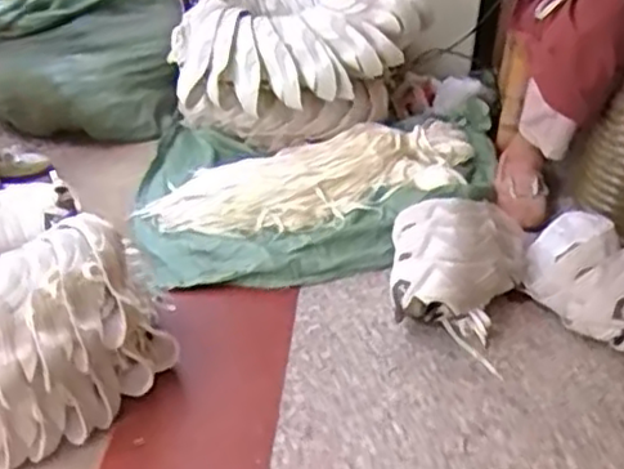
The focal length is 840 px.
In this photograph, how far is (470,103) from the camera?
1.696 meters

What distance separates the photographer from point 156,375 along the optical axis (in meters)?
1.212

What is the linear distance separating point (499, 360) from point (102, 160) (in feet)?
3.336

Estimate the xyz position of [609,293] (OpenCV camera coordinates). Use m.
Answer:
(0.417, 0.081, 1.209)

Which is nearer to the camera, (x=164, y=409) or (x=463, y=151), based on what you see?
(x=164, y=409)

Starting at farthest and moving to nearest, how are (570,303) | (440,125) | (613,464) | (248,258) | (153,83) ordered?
(153,83) > (440,125) > (248,258) > (570,303) > (613,464)

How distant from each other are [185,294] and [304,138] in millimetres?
436

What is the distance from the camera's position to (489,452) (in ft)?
3.717

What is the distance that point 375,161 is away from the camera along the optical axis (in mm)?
1548

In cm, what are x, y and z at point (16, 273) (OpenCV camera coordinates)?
(-36.8, 4.9, 103.7)

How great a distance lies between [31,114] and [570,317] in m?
1.329

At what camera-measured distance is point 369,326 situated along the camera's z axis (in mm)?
1334

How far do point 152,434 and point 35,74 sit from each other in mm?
1026

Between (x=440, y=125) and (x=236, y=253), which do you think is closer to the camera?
(x=236, y=253)

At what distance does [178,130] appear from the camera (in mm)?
1729

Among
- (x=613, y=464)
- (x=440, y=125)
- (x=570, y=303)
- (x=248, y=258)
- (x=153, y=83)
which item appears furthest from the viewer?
(x=153, y=83)

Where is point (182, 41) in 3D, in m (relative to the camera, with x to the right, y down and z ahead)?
(-0.247, -0.365, 1.576)

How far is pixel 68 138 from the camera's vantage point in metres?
1.971

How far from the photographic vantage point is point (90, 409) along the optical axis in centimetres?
117.4

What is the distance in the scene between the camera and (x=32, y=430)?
111.2 cm

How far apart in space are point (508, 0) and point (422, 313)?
64.7cm

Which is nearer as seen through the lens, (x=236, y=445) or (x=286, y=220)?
(x=236, y=445)

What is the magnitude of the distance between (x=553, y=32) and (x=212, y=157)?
2.244 ft
